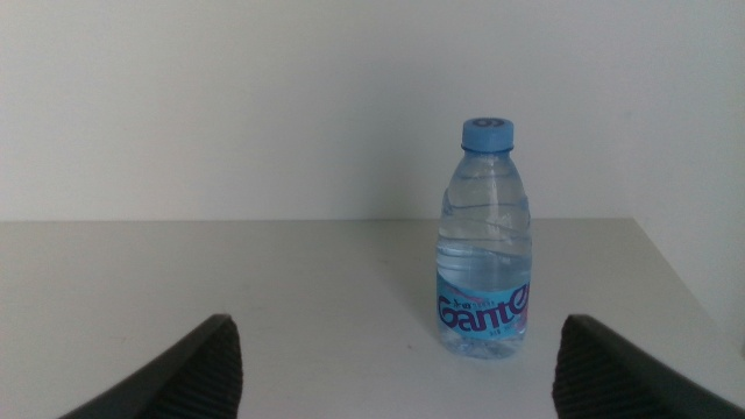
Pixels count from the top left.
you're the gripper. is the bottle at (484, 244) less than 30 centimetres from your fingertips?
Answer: Yes
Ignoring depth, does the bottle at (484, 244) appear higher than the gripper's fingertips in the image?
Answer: Yes
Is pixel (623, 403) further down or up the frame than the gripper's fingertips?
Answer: Down
